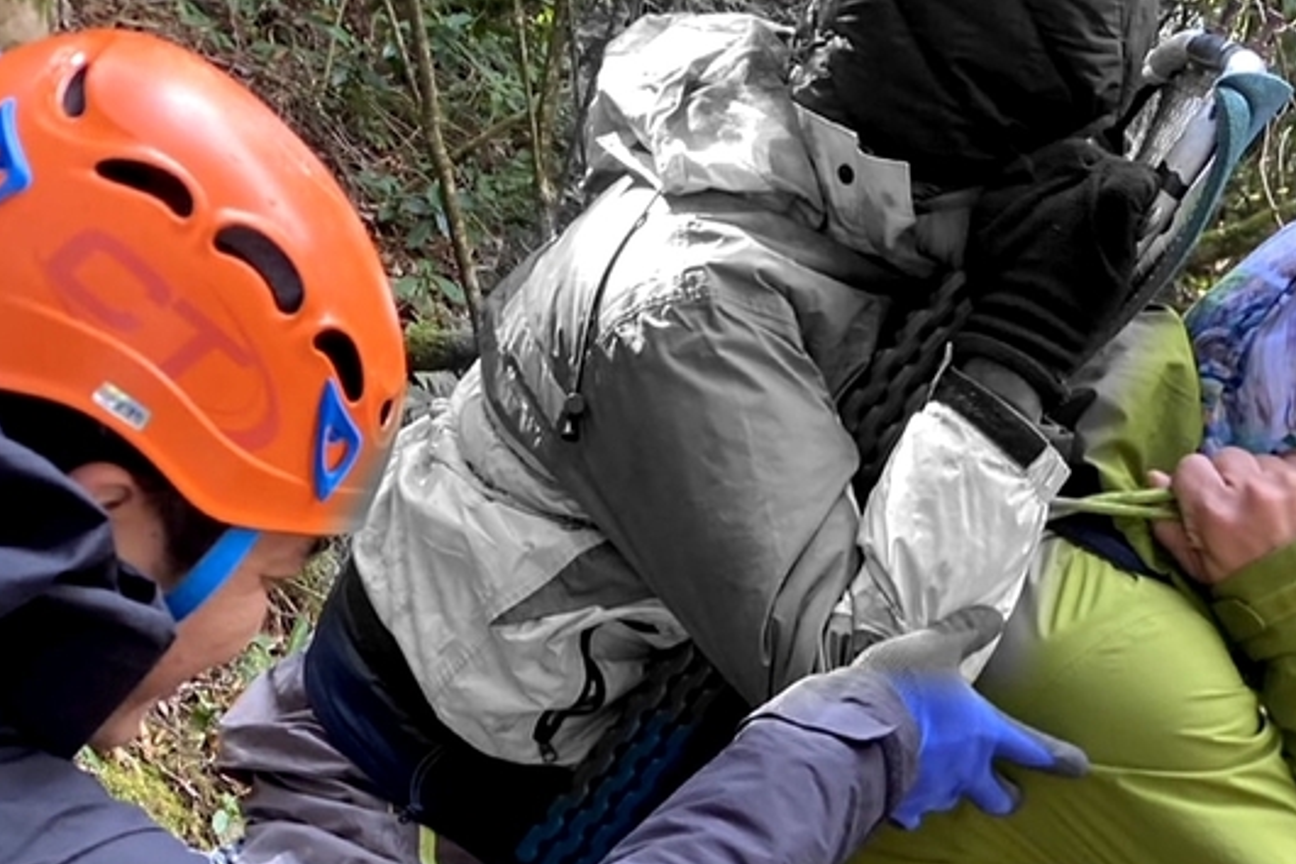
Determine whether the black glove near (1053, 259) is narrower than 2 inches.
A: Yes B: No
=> B
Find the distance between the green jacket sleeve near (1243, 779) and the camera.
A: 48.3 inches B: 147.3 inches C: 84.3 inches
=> A
